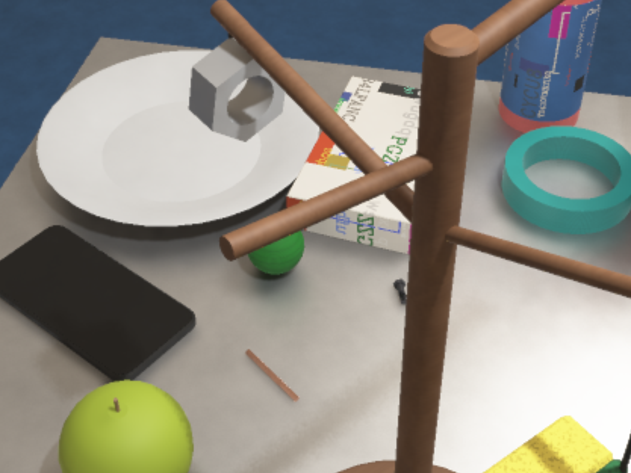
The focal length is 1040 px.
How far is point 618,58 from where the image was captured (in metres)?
2.52

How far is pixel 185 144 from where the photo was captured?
0.87m

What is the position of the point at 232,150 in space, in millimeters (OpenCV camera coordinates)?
(-69, -72, 864)

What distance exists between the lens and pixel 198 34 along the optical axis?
8.606 feet

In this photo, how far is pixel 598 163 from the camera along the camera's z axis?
0.84 m

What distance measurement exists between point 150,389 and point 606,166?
426 millimetres

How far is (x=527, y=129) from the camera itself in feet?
2.88

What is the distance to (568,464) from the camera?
0.37 metres

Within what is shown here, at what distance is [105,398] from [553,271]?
33.6cm

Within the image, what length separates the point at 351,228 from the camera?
0.78 m

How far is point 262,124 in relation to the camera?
47.5cm

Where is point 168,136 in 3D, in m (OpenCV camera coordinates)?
(-0.125, -0.085, 0.878)

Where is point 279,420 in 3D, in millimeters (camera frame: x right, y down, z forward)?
(-23, 119, 673)

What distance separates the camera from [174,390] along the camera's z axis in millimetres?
691

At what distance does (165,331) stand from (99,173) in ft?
0.61

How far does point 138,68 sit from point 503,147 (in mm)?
329
